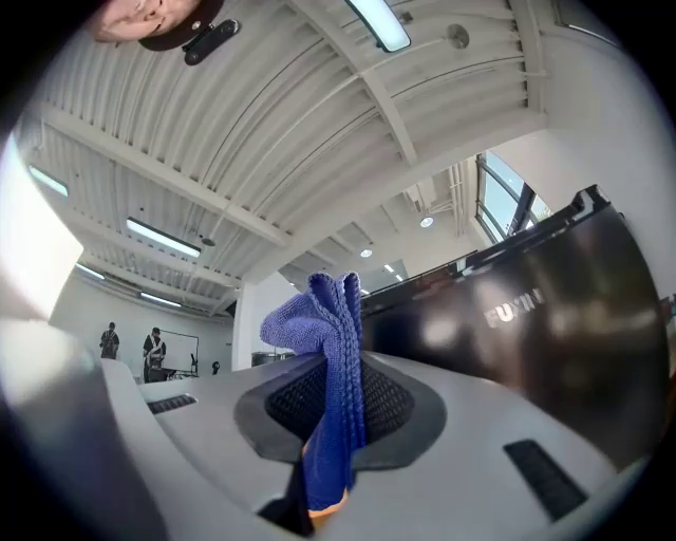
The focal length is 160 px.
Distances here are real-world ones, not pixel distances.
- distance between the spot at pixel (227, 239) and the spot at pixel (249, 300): 1.4 metres
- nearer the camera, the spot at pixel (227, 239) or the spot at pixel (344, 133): the spot at pixel (344, 133)
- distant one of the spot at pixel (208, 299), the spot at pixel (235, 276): the spot at pixel (208, 299)
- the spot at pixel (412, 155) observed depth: 1.3 metres
